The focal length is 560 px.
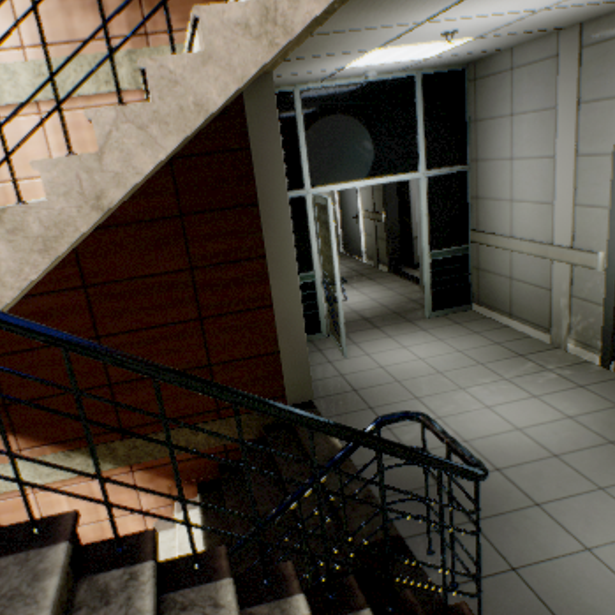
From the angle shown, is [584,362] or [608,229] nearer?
[608,229]

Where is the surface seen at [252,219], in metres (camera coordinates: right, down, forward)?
(-0.54, -0.82, 5.49)

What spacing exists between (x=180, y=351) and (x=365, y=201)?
770 centimetres

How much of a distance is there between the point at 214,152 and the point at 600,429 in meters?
4.15

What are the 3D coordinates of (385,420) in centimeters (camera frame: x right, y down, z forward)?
(45, 68, 331)

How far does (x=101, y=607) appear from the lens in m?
1.94

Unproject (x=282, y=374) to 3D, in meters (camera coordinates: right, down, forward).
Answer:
(-0.28, 0.73, 5.90)

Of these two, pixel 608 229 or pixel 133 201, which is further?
pixel 608 229

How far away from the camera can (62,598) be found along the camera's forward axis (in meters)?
1.91

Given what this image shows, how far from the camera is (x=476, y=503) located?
2.75 m

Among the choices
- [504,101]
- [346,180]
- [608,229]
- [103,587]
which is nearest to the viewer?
[103,587]

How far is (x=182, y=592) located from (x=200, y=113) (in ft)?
6.86

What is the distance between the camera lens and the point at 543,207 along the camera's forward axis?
6617mm

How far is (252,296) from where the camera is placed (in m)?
5.65

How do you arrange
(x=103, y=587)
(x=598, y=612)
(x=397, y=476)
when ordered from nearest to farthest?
(x=103, y=587)
(x=598, y=612)
(x=397, y=476)

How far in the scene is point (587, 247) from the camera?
603 centimetres

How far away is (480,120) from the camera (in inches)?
300

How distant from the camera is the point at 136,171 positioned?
2617mm

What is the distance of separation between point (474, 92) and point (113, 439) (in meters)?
6.16

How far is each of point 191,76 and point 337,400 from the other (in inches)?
157

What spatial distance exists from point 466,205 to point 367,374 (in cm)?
310

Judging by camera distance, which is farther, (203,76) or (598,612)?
(598,612)

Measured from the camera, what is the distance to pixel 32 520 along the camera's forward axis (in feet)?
6.96
